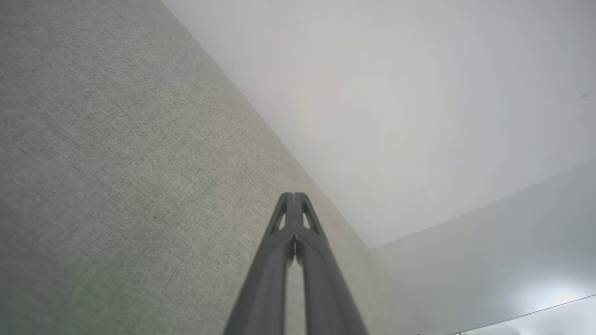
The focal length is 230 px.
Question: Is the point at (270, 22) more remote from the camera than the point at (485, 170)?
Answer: no

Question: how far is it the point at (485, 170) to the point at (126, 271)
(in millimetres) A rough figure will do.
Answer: About 800 mm.

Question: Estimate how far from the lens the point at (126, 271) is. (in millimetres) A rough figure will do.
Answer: 137 mm from the camera.

